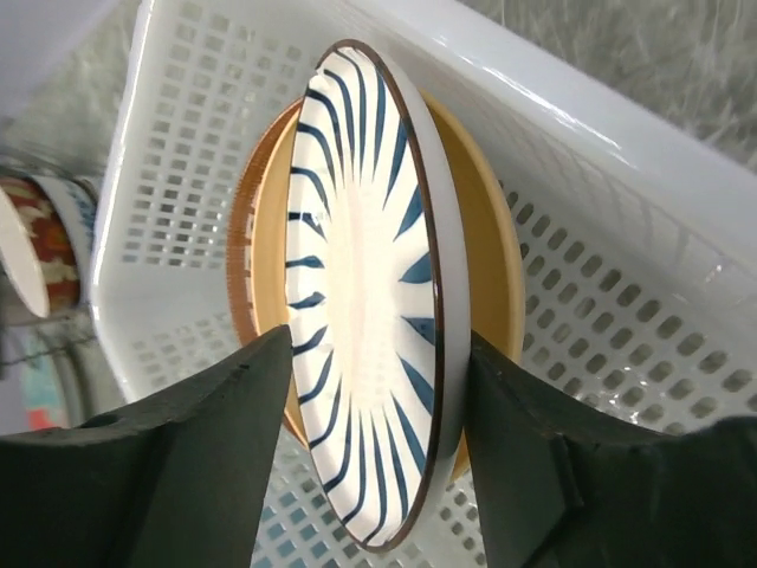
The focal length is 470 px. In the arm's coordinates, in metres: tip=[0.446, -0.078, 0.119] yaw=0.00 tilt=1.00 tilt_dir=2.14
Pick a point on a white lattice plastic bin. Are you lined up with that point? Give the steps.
White lattice plastic bin: pixel (666, 348)
Where the gripper would land if it went straight down: (373, 338)
Offset right in the image ≈ 0.067 m
Offset up in the image ≈ -0.011 m
Image right, in the arm's axes = (cos(yaw), sin(yaw)) = (cos(0.00), sin(0.00)) = (1.000, 0.000)
Image up, in the arm's axes = (-sin(yaw), cos(yaw)) = (0.000, 1.000)
Move = offset right * image right + offset up * image up = 0.067 * (1.000, 0.000) + (-0.011) * (0.000, 1.000) = (0.067, -0.011) m
Target = tip + move = (0.446, -0.078) + (0.067, -0.011) = (0.513, -0.089) m
Length of the move = sqrt(0.067^2 + (-0.011)^2) = 0.068 m
Lined up (within 0.02 m)? 0.068 >= 0.02, so no
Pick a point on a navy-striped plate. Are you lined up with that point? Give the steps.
Navy-striped plate: pixel (376, 266)
Where the gripper would land if it went straight down: (373, 338)
Offset right in the image ≈ 0.001 m
Offset up in the image ≈ 0.023 m
Image right, in the arm's axes = (cos(yaw), sin(yaw)) = (cos(0.00), sin(0.00)) = (1.000, 0.000)
Image up, in the arm's axes = (-sin(yaw), cos(yaw)) = (0.000, 1.000)
Move = offset right * image right + offset up * image up = 0.001 * (1.000, 0.000) + 0.023 * (0.000, 1.000) = (0.001, 0.023) m
Target = tip + move = (0.446, -0.078) + (0.001, 0.023) = (0.447, -0.055) m
Length of the move = sqrt(0.001^2 + 0.023^2) = 0.023 m
Lined up (within 0.02 m)? 0.023 >= 0.02, so no
